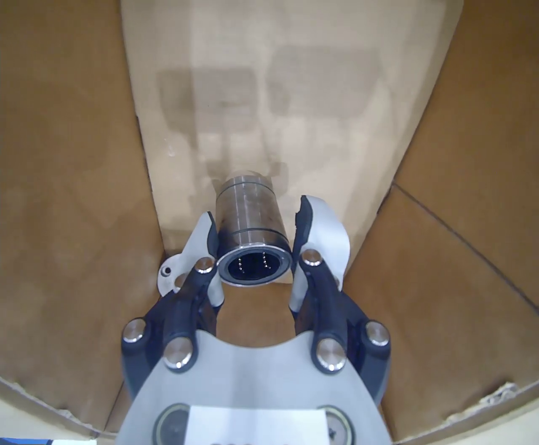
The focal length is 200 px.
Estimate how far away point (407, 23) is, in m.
0.11
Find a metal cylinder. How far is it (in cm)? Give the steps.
Pixel: (242, 195)
Opposite edges: (235, 177), (260, 284)
Size in the image = √((260 - 235)² + (284 - 177)²) = 110 px
True size ≈ 7.4 cm
Distance = focal length · true size / size in the image = 200 · 7.4 / 110 = 13.5 cm
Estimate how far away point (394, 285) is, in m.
0.16
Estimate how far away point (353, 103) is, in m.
0.14
